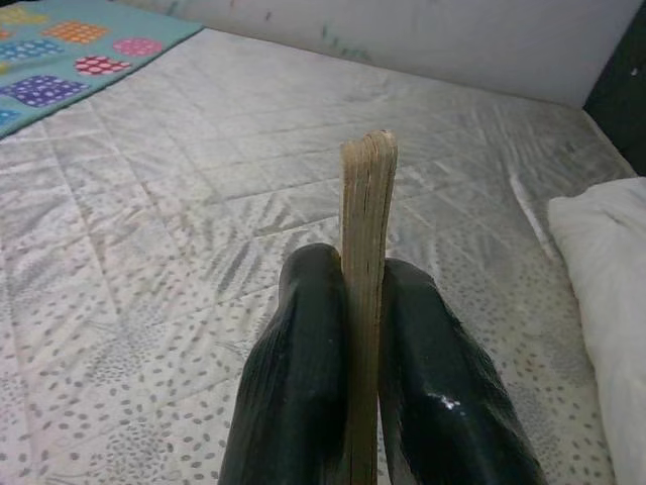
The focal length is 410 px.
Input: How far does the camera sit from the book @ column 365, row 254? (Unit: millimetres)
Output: 83 mm.
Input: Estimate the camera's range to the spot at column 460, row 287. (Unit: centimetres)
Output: 58.6 cm.
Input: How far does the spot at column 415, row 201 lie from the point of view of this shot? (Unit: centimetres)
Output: 73.3 cm.
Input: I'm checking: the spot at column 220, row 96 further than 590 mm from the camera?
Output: Yes.
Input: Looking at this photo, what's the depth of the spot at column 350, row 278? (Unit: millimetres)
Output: 84 mm.
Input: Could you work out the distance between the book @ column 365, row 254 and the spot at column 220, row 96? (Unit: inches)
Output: 37.3 in.
